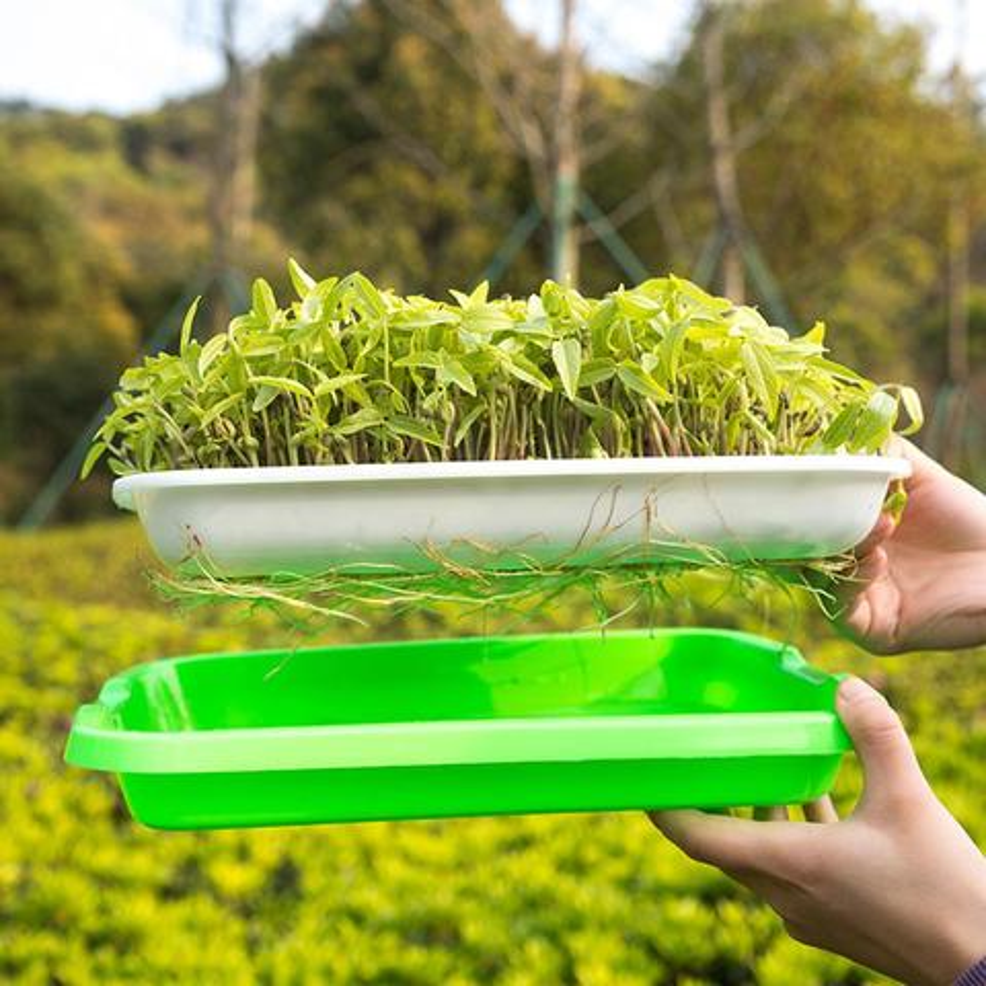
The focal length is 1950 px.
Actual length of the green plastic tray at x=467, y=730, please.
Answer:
Roughly 12.6 inches at its longest.
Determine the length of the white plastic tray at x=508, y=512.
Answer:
It comes to about 12.8 inches.
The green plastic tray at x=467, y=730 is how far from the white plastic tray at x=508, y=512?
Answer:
My estimate is 3.6 inches.
